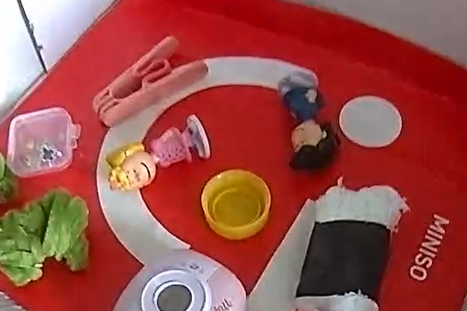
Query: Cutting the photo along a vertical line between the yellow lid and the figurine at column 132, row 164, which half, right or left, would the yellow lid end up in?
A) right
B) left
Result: A)
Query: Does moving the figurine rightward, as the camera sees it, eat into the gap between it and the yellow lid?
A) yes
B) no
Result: A)
